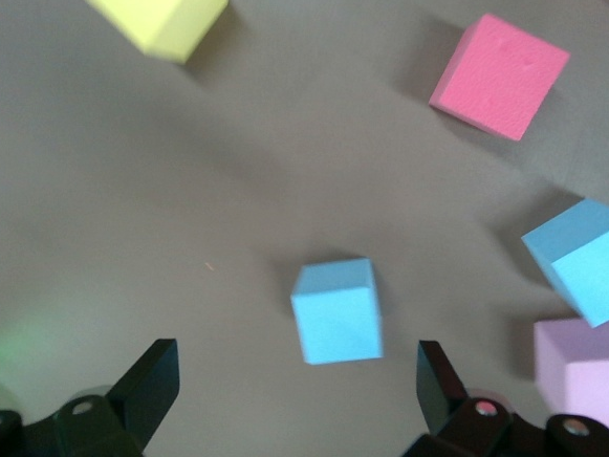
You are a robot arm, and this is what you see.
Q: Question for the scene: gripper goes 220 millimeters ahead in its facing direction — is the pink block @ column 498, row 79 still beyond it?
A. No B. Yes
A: A
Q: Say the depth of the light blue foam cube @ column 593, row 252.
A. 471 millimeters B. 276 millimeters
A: B
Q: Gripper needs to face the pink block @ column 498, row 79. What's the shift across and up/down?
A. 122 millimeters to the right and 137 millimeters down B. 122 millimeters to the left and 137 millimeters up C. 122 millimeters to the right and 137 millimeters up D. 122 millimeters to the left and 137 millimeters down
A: C
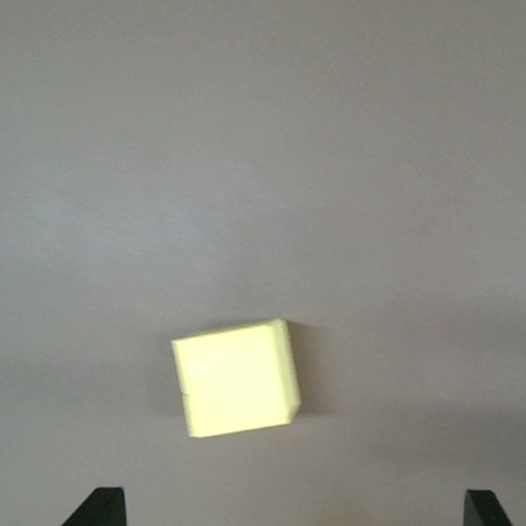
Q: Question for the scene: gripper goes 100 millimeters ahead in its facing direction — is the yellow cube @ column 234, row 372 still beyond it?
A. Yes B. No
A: A
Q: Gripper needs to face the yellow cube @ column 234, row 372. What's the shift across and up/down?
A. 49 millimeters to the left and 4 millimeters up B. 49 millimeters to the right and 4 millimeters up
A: A
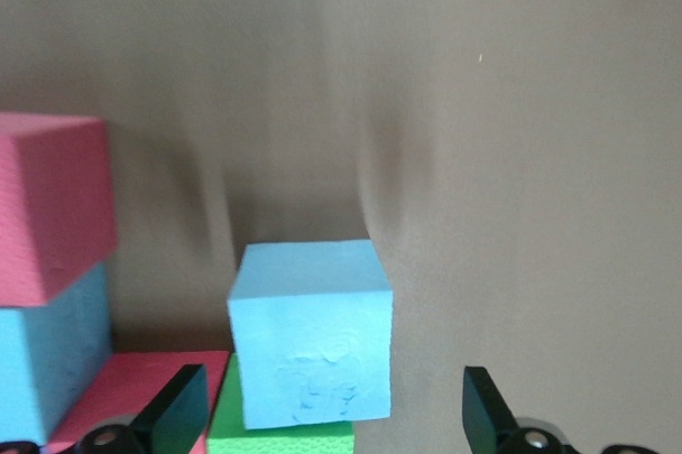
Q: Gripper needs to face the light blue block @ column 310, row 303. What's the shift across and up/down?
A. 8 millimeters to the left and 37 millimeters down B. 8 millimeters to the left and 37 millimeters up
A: B
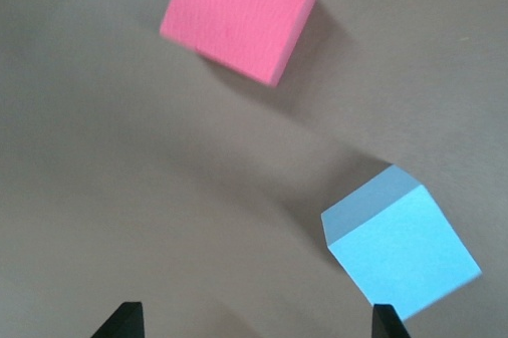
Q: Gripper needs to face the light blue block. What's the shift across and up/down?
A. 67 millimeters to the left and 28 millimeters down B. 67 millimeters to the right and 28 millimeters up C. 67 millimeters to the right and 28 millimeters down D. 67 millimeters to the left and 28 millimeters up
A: B
